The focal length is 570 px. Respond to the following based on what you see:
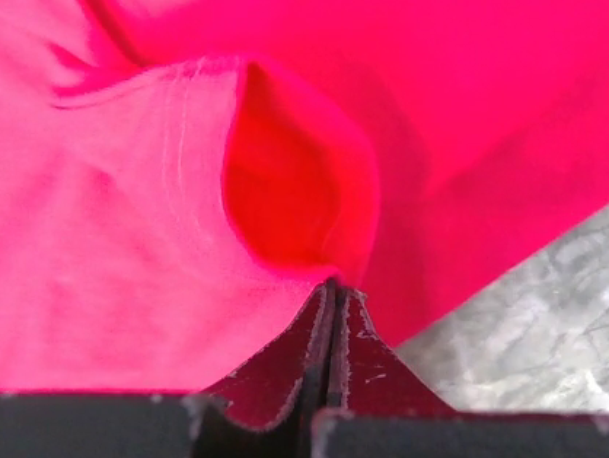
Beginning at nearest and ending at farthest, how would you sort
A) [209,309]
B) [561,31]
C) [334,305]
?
[334,305], [561,31], [209,309]

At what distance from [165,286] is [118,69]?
73 millimetres

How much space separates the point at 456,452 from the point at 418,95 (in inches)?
6.02

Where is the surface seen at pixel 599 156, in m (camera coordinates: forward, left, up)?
(0.164, -0.089, 0.022)

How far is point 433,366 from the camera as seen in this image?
20.3 centimetres

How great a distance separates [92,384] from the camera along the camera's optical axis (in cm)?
22.3

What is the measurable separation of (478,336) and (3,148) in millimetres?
177

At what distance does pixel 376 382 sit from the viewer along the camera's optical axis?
84 millimetres

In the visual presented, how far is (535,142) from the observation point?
0.168 meters

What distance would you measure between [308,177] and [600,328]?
11.1 cm

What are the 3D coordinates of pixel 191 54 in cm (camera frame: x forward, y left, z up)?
(18.4, 3.5, 5.5)

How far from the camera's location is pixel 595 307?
18.2 cm

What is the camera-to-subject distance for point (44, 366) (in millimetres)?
224

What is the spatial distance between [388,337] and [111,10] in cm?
13.9

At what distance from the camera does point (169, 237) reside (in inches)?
7.69

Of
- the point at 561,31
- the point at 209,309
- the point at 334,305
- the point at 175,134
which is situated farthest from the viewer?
the point at 209,309

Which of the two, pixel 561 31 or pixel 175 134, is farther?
pixel 175 134

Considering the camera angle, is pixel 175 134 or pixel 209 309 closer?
pixel 175 134

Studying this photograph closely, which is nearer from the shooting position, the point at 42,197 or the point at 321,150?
the point at 321,150

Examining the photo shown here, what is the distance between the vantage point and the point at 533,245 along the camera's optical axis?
0.178 metres

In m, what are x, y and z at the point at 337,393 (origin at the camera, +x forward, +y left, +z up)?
(0.080, -0.005, -0.023)

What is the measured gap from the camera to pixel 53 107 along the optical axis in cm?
19.5

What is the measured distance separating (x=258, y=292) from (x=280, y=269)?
18 mm
